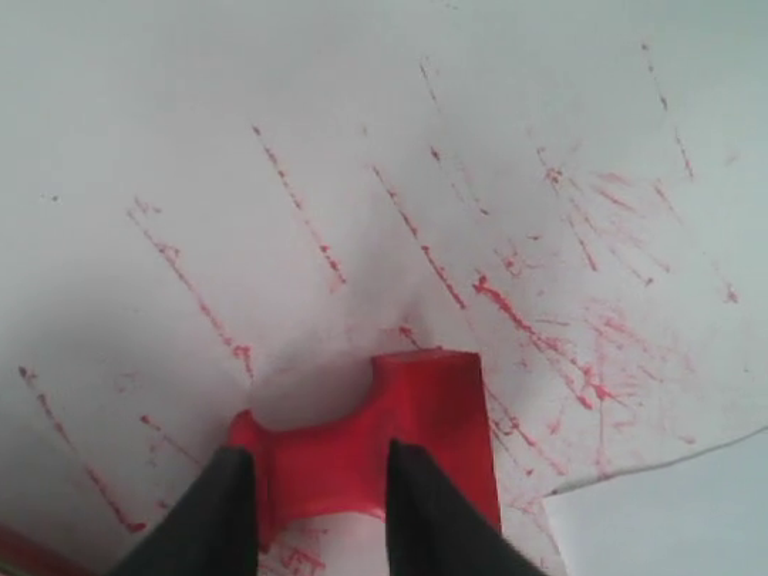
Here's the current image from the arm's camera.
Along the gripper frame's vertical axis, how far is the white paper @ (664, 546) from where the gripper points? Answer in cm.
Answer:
It's 5.3 centimetres down in the gripper's frame.
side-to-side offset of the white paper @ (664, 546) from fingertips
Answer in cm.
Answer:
About 9.2 centimetres to the right, I think.
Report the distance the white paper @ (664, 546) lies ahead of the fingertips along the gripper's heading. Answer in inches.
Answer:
The white paper @ (664, 546): 2.1 inches.
